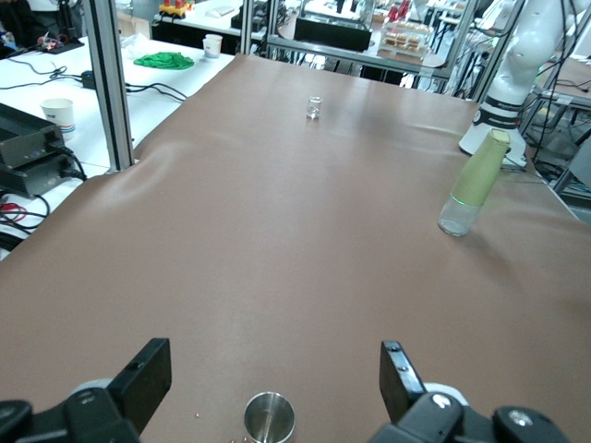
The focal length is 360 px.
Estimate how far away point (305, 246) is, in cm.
70.3
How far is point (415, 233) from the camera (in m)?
0.796
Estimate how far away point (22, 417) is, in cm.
9.6
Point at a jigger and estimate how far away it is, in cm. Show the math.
Pixel: (268, 416)
Edges: (244, 417), (294, 417)
Size in pixels = 294 − 244 = 50 px
Actual size ≈ 4.6 cm
Distance = focal length × actual size / size in pixels = 360 × 4.6 / 50 = 33.1 cm
